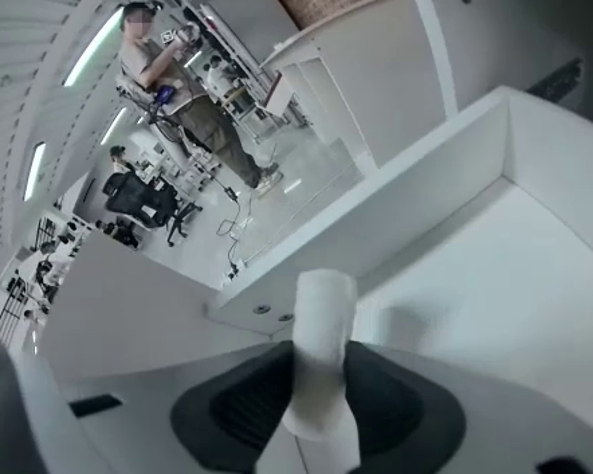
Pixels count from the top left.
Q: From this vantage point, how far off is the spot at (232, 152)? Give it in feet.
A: 4.6 feet
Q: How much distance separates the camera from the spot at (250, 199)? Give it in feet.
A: 6.0 feet
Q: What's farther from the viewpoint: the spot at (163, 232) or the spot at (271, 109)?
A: the spot at (163, 232)
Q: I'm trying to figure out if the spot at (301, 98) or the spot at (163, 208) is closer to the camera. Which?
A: the spot at (301, 98)
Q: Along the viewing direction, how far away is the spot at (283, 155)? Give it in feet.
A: 6.4 feet
